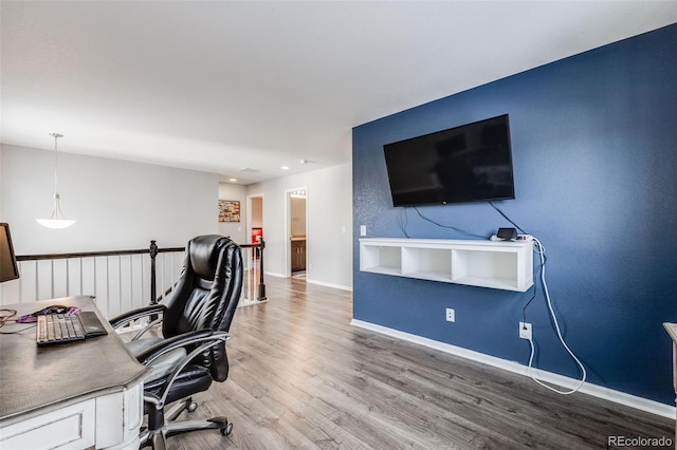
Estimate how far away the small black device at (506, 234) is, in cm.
234.8
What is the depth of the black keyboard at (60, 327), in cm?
125.3
